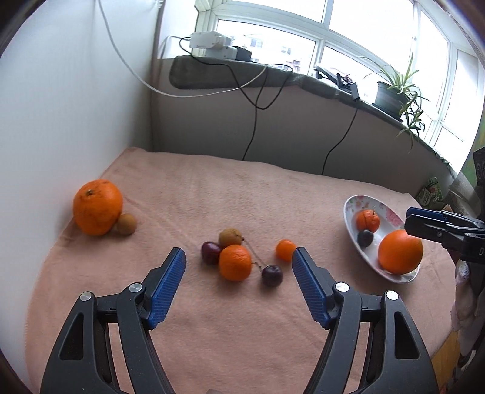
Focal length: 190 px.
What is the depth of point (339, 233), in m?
0.255
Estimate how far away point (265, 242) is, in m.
0.224
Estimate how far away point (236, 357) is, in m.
0.119
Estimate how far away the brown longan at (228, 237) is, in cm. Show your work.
True size: about 2.6 cm
Endpoints: (218, 240), (241, 235)
Size in pixels = sqrt((241 - 218)^2 + (240 - 235)^2) = 24 px
Distance = focal length * true size / size in pixels = 190 * 2.6 / 24 = 20.6 cm
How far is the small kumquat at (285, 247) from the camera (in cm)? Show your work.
True size: about 2.5 cm
Endpoints: (281, 260), (288, 239)
Size in pixels = sqrt((288 - 281)^2 + (260 - 239)^2) = 22 px
Distance = focal length * true size / size in pixels = 190 * 2.5 / 22 = 21.6 cm
